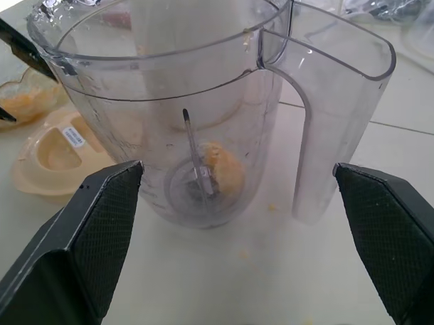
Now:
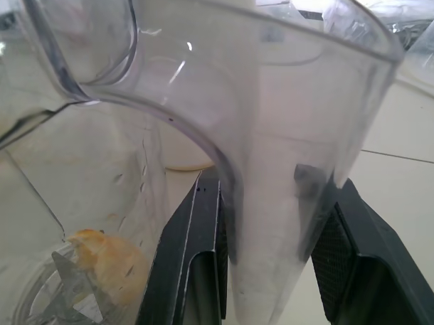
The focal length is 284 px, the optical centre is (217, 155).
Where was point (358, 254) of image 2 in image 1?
on the gripper
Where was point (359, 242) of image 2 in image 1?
on the gripper
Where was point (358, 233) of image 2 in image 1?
on the gripper
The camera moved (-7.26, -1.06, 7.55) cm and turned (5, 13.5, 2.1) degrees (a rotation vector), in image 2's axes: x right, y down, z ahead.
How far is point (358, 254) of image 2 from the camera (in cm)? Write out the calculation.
Same point in image 1: it moves with the camera, so can't triangulate
Depth ≈ 5.8 cm
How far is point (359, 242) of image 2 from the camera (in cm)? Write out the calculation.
Same point in image 1: it moves with the camera, so can't triangulate
Depth ≈ 6.0 cm
